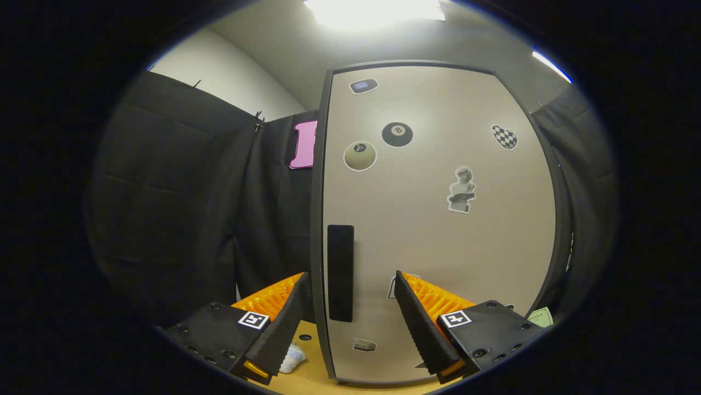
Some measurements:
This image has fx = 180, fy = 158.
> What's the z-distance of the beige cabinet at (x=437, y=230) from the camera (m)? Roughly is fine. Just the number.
0.19
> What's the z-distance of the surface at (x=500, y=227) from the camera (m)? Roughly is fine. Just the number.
0.16
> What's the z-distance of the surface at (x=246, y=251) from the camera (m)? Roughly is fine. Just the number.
0.85
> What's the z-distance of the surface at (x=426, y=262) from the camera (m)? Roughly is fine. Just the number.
0.19
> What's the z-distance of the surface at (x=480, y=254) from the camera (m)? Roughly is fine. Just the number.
0.17
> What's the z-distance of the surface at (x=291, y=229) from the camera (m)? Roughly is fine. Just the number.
0.85
